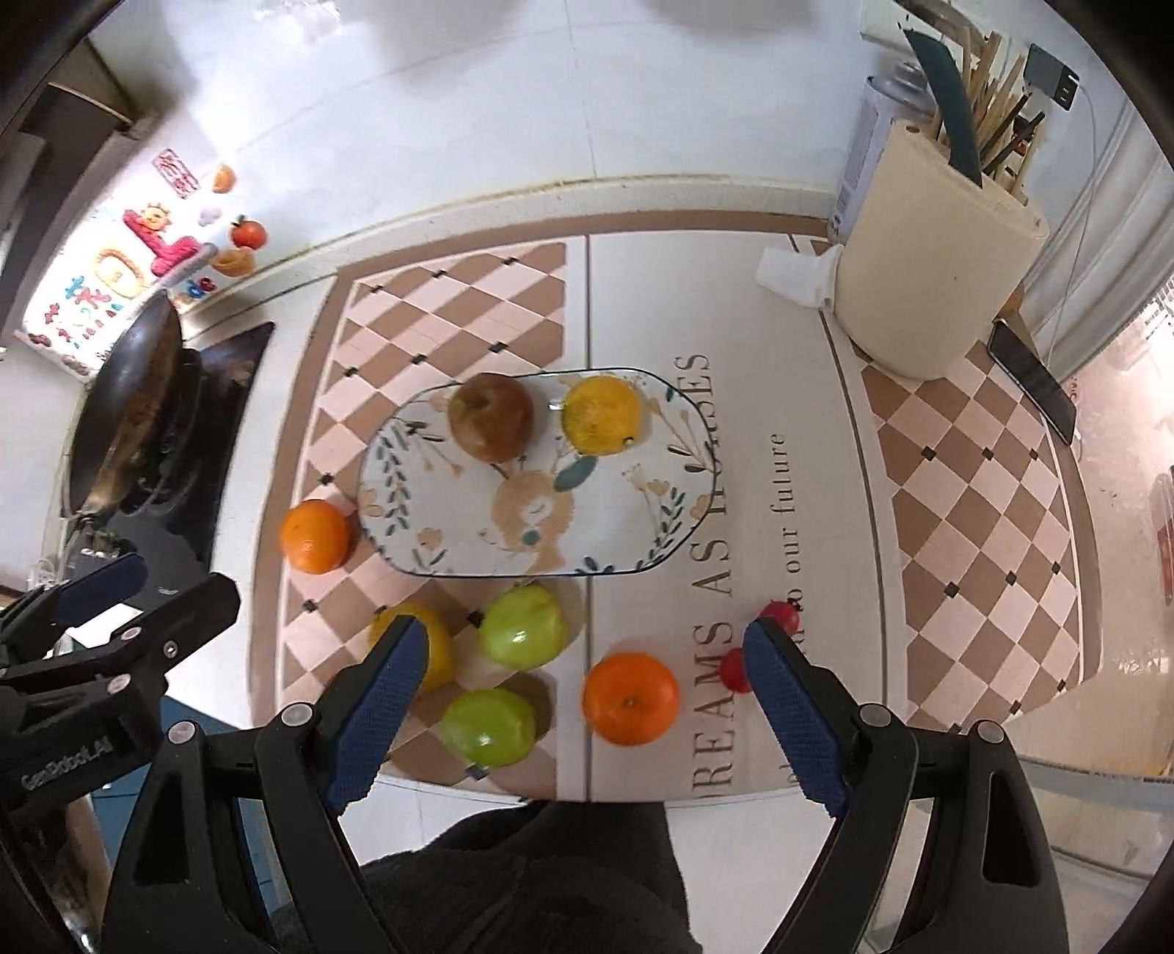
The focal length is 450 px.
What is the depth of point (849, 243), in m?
0.313
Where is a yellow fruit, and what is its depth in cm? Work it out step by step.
Position in the image: (602, 415)
Opposite edges: (561, 416), (643, 416)
Apparent size = 643 − 561 = 82 px
True size ≈ 5.7 cm
Depth = focal length × true size ÷ apparent size = 450 × 5.7 ÷ 82 = 31.3 cm
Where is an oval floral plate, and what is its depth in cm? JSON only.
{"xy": [478, 544], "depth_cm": 33.4}
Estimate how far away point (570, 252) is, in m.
0.430
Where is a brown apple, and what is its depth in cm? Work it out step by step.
Position in the image: (492, 417)
Opposite edges: (484, 461), (496, 373)
Apparent size = √((496 − 484)² + (461 − 373)²) = 89 px
True size ≈ 6.4 cm
Depth = focal length × true size ÷ apparent size = 450 × 6.4 ÷ 89 = 32.4 cm
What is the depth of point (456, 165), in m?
0.375
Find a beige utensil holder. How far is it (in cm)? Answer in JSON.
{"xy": [932, 272], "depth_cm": 23.0}
